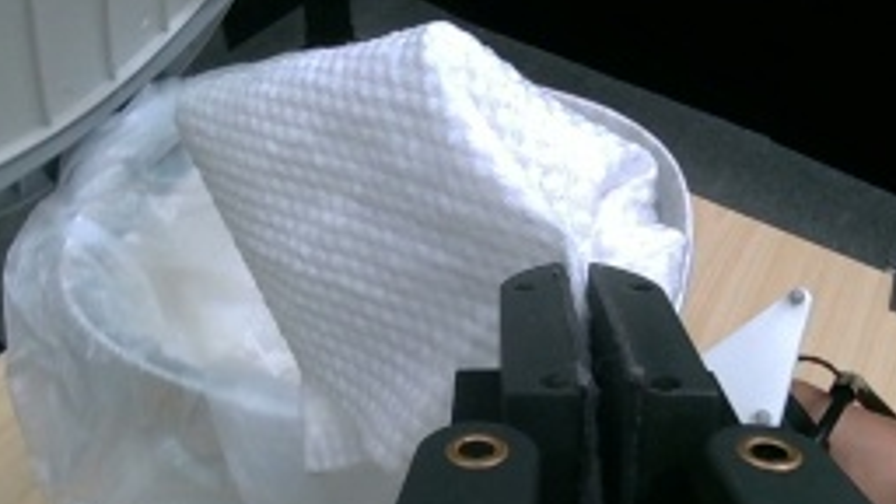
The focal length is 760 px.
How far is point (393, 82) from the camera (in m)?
0.129
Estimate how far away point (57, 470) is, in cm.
25.6
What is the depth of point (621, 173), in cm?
15.0
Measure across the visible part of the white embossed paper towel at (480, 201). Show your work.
Real span ≈ 8.2 cm
Endpoints: (262, 286), (627, 144)
Apparent span = √((627 - 262)² + (286 - 144)²) = 392 px
